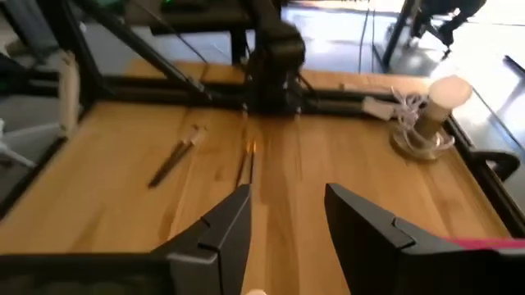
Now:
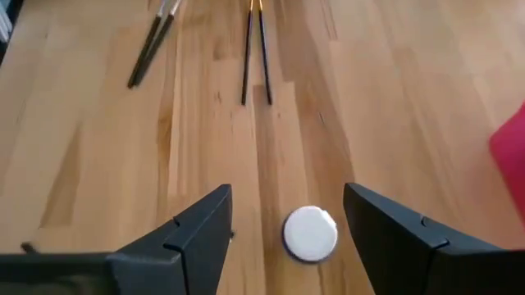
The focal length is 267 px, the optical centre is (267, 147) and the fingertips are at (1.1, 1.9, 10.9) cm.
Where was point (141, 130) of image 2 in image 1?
[149, 222]
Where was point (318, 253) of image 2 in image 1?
out of view
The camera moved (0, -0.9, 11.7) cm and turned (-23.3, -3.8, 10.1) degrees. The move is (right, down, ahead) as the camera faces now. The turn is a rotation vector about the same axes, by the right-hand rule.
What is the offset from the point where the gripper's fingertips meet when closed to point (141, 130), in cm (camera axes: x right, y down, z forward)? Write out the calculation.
Same point in image 1: (149, 222)
Lens distortion: small
With the camera's turn undone = (149, 222) rotated by (23.3, 3.8, -10.1) degrees = (179, 128)
Disparity in x = 179 - 141 = 38 px
Pixels from centre = 179 - 267 = -88 px
Depth = (focal length × move right - pixels from centre × move ahead) / disparity = (267 × 0 - (-88) × 11.7) / 38 = (0 - (-1029.6)) / 38 = 1029.6 / 38 = 27.1 cm
Right of the camera = (x - centre x) × depth / focal length = (141 - 267) × 27.1 / 267 = -12.8 cm
Down from the camera = (y - centre y) × depth / focal length = (130 - 147) × 27.1 / 267 = -1.7 cm
Offset = (right, down, depth) - fingertips = (-12.8, -1.7, 27.1) - (1.1, 1.9, 10.9) = (-13.9, -3.6, 16.2) cm
Between the fingers? no
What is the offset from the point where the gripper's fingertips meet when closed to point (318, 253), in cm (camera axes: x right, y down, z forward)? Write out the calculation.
Same point in image 1: out of view, so can't triangulate
Estimated depth ≈ 13.3 cm
Right of the camera = (x - centre x) × depth / focal length = (318 - 267) × 13.3 / 267 = 2.5 cm
Down from the camera = (y - centre y) × depth / focal length = (253 - 147) × 13.3 / 267 = 5.3 cm
Offset = (right, down, depth) - fingertips = (2.5, 5.3, 13.3) - (1.1, 1.9, 10.9) = (1.4, 3.4, 2.4) cm
Between the fingers? no
